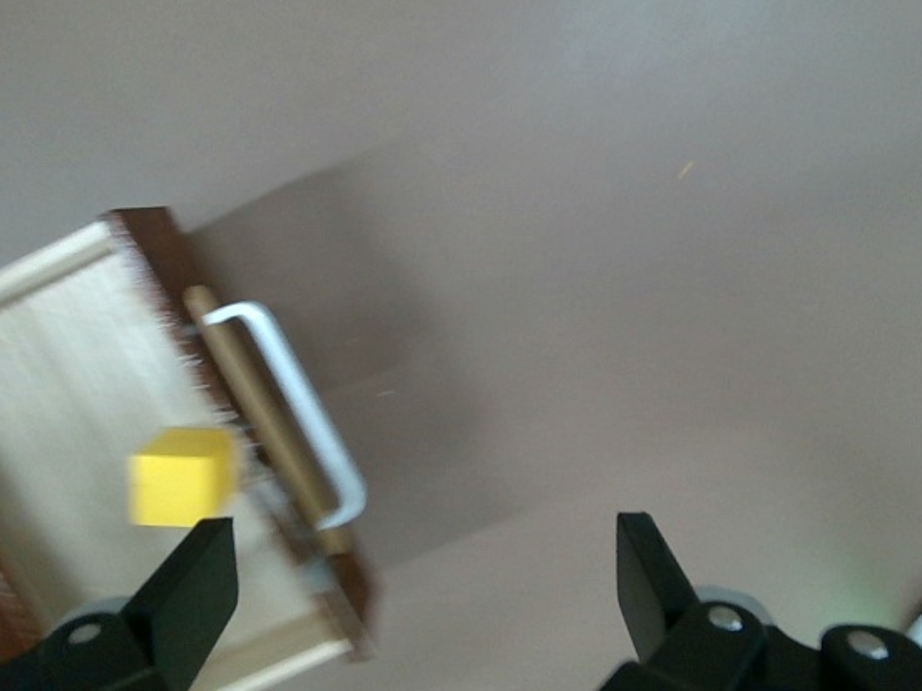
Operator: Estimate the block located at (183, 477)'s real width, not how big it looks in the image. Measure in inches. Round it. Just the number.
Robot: 3
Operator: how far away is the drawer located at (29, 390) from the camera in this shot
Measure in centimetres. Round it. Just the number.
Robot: 46
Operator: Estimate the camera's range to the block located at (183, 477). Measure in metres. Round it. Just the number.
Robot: 0.42
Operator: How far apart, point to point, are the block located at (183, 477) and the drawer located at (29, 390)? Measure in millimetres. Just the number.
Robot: 140
